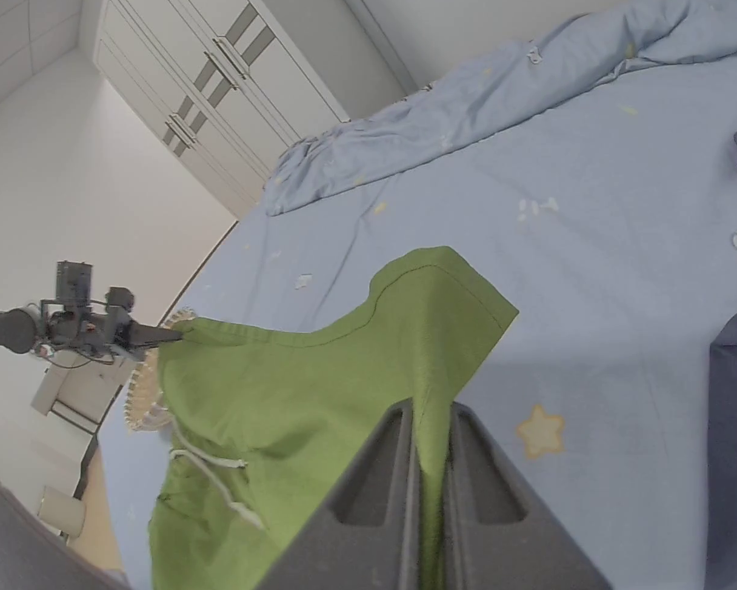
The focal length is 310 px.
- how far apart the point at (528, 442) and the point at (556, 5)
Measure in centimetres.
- around 152.9 centimetres
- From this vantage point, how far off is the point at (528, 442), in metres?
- around 0.192 metres
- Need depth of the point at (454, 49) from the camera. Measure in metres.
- around 1.160 metres
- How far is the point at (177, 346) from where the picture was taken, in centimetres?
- around 39.8 centimetres
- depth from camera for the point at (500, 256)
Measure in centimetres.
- around 30.7 centimetres
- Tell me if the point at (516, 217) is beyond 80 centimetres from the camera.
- no
